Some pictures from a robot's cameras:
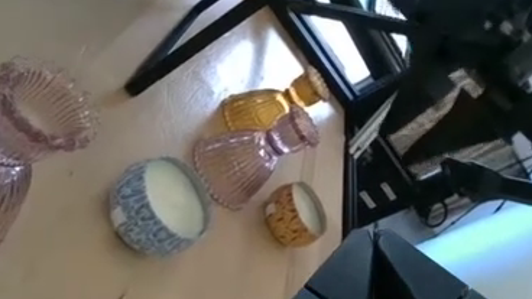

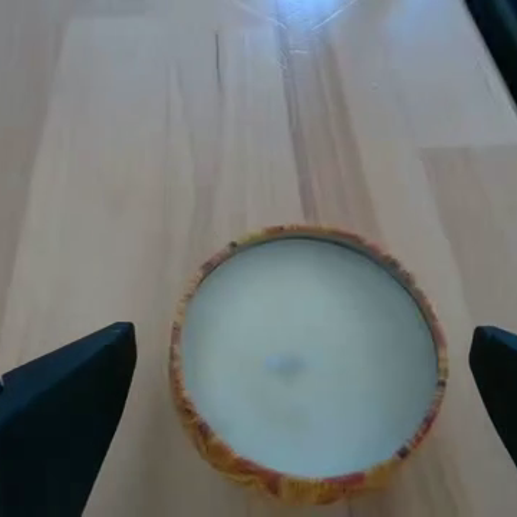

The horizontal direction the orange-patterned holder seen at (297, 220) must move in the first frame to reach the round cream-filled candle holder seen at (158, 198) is left.
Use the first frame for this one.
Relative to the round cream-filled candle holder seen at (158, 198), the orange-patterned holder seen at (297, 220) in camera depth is farther.
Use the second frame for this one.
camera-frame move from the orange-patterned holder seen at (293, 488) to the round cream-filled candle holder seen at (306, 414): 0.003 metres to the right, 0.012 metres up and 0.006 metres forward
